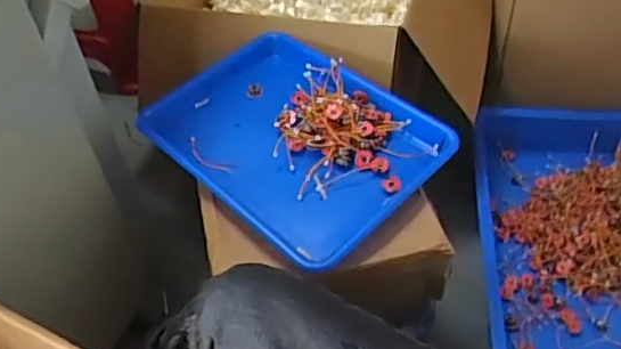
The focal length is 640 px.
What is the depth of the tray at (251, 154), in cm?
78.3
